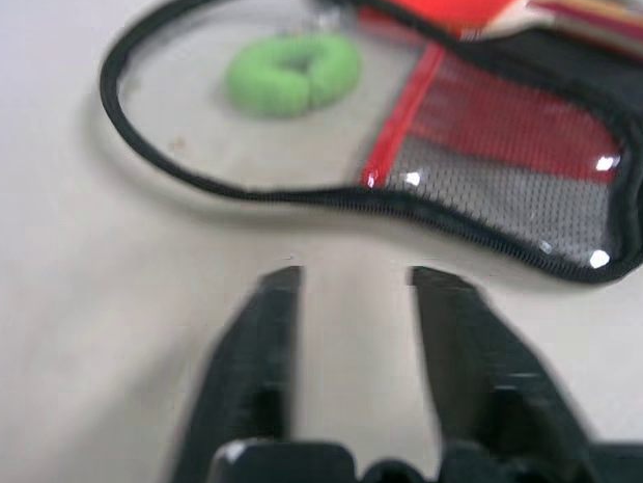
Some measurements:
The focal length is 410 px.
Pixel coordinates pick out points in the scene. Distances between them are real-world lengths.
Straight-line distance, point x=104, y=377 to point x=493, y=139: 7 inches.
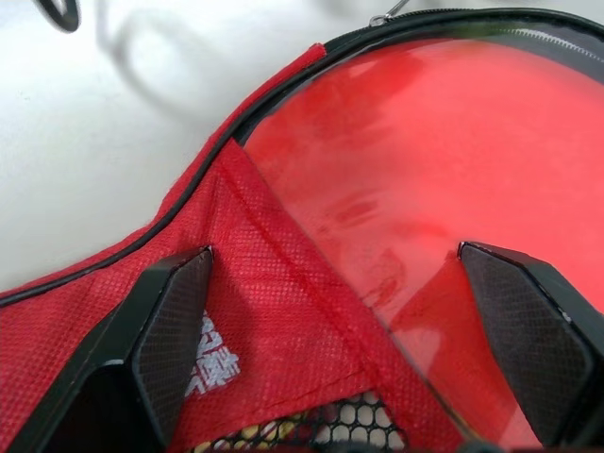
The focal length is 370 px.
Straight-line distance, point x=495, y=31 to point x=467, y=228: 3 inches.
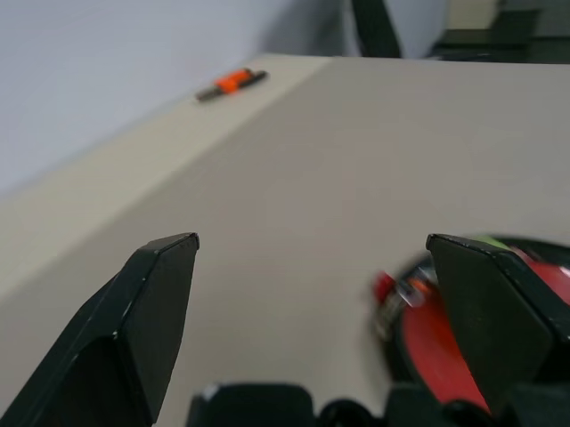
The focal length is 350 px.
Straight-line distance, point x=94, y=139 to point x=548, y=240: 23 inches.
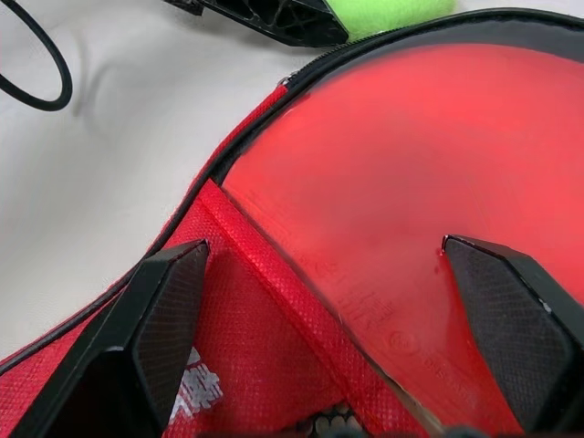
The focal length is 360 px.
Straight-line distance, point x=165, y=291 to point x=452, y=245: 3 inches.
